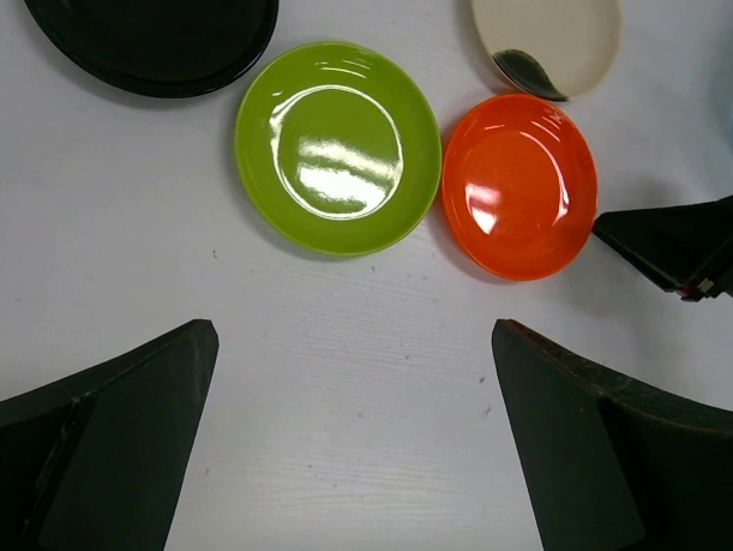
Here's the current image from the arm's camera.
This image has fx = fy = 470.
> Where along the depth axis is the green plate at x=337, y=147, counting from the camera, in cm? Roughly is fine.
It's about 34 centimetres away.
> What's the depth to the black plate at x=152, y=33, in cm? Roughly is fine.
Looks like 30 centimetres.
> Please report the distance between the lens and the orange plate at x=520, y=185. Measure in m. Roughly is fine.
0.39 metres or so.
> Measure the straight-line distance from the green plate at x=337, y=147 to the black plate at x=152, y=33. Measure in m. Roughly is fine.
It comes to 0.14 metres.
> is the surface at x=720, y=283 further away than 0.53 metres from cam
nope
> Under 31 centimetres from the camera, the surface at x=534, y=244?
nope
